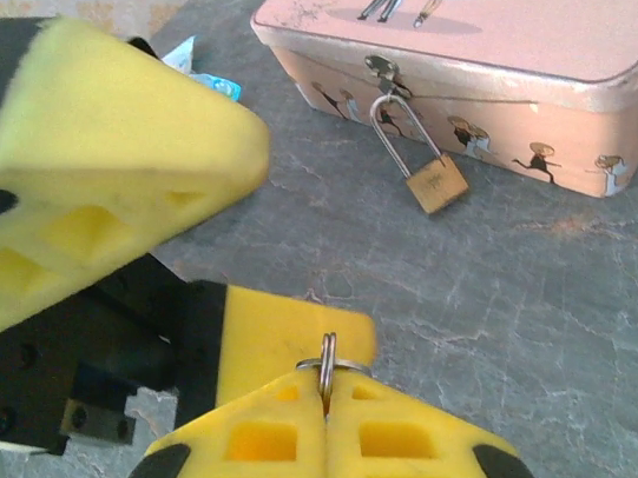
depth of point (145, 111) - 2.7 inches
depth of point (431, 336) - 9.6 inches
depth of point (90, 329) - 5.5 inches
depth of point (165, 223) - 2.9 inches
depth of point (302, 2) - 11.5 inches
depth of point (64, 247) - 2.7 inches
